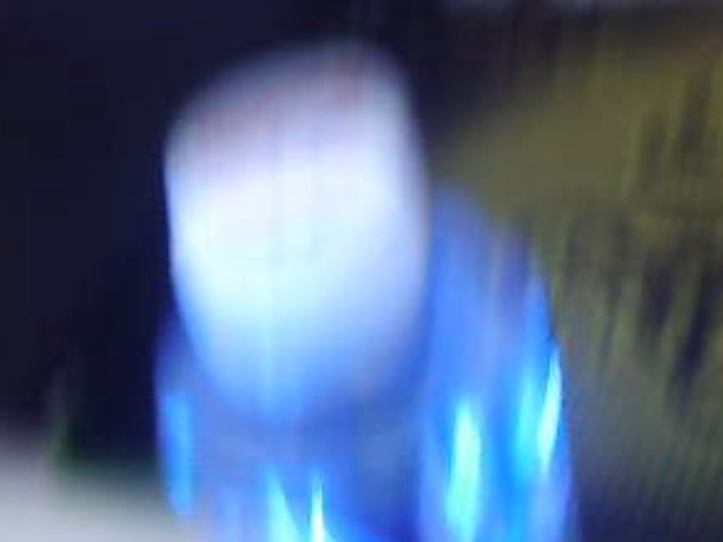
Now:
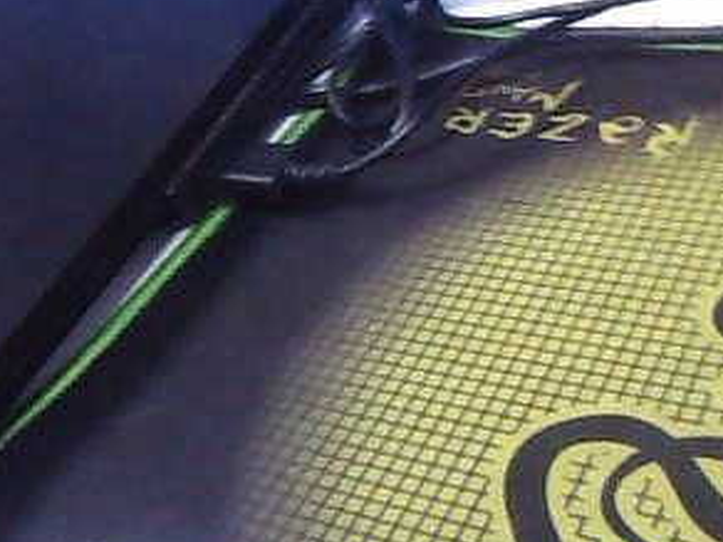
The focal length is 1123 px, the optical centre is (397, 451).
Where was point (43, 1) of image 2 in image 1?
[142, 6]
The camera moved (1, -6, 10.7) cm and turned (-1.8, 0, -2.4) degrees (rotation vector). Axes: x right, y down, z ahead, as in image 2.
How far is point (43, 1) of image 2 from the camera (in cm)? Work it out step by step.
Match in image 1: (142, 6)
Lens distortion: small
Without the rotation = (142, 6) rotated by (1.8, 0, 2.4) degrees = (158, -46)
Parallax in x = 158 - 43 = 115 px
Pixels from centre = 158 - 397 = -239 px
Depth = (focal length * move right - pixels from centre * move ahead) / parallax = (1123 * 1 - (-239) * 10.7) / 115 = (1123 - (-2557.3)) / 115 = 3680.3 / 115 = 32.0 cm
